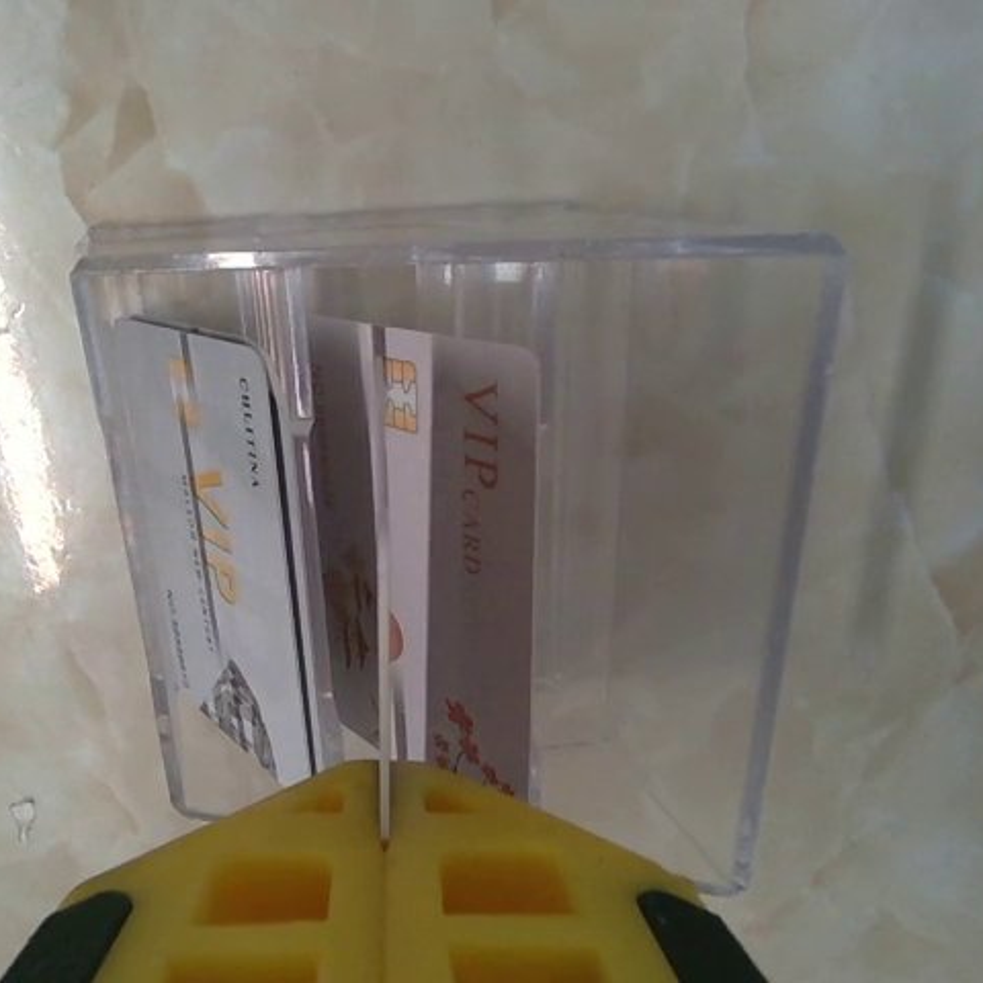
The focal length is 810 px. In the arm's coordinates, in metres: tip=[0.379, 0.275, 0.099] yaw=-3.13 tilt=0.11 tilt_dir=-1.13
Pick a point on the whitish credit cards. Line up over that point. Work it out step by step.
Whitish credit cards: pixel (216, 574)
Spot straight below the gripper: (397, 644)
Error right in the picture ≈ -0.034 m
Error up in the picture ≈ 0.001 m
Picture right, in the arm's axes = (cos(yaw), sin(yaw)) = (cos(-3.13), sin(-3.13)) = (-1.000, -0.012)
Picture up, in the arm's axes = (-sin(yaw), cos(yaw)) = (0.012, -1.000)
Move = error right × picture right + error up × picture up = -0.034 × (-1.000, -0.012) + 0.001 × (0.012, -1.000) = (0.034, -0.001) m
Target = tip + move = (0.379, 0.275) + (0.034, -0.001) = (0.413, 0.274) m
Distance to move = √(0.034² + (-0.001)²) = 0.034 m
Lined up to begin with (within 0.02 m)? 0.034 ≥ 0.02, so no
